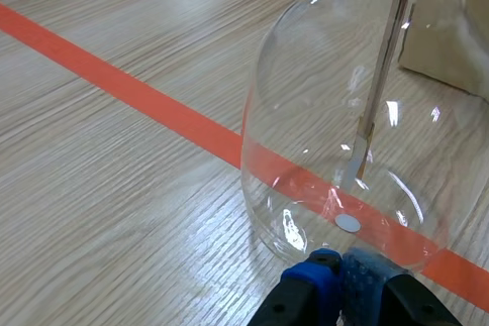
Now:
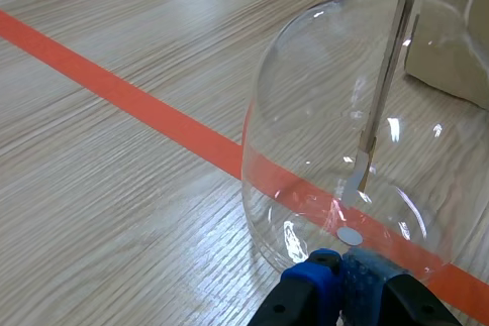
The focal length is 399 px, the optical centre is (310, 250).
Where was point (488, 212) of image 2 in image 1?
[484, 199]
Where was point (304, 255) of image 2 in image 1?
[303, 243]
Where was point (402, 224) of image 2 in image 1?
[399, 212]
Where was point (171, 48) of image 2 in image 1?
[167, 38]
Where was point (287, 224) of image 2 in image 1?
[286, 212]
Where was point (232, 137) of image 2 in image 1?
[230, 126]
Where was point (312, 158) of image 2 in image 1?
[310, 147]
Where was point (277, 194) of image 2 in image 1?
[275, 182]
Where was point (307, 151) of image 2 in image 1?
[305, 139]
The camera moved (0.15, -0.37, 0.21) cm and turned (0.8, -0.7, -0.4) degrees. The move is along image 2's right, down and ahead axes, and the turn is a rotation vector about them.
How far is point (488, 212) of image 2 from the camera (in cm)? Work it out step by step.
Match in image 1: (484, 199)
Lens distortion: small
Corrected for the turn = (484, 199) rotated by (-0.8, 0.7, 0.4) degrees = (490, 206)
Disparity in y = 206 - 212 = -6 px, too small to triangulate
Estimated depth ≈ 20.3 cm
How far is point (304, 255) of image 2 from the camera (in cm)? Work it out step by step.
Match in image 1: (303, 243)
Lens distortion: small
Corrected for the turn = (303, 243) rotated by (-0.8, 0.7, 0.4) degrees = (308, 249)
Disparity in y = 249 - 255 = -6 px, too small to triangulate
Estimated depth ≈ 16.9 cm
